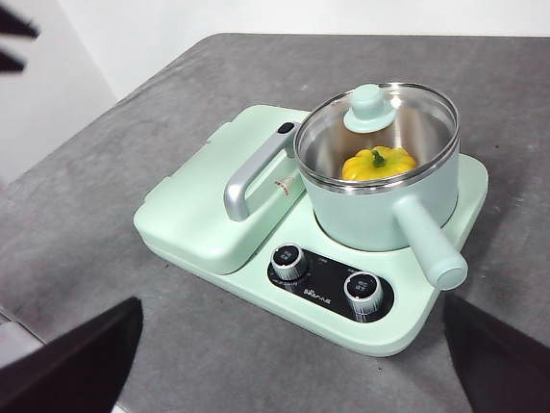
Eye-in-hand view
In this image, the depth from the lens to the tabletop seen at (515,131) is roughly 56.1 centimetres.
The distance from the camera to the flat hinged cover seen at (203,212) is 49.1 centimetres.
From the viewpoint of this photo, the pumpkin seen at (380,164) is 41.9 centimetres away.
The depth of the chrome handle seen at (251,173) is 46.3 centimetres.
